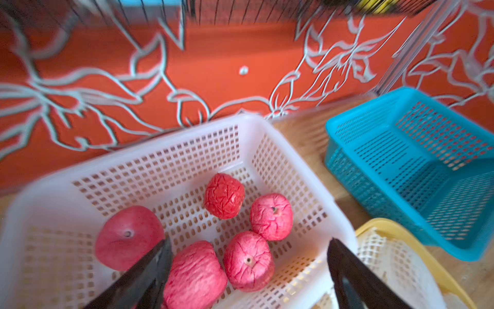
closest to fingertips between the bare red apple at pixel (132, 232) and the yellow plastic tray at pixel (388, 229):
bare red apple
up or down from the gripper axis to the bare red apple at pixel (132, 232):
down
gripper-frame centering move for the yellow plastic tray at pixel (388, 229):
0.220 m to the right; 0.142 m down
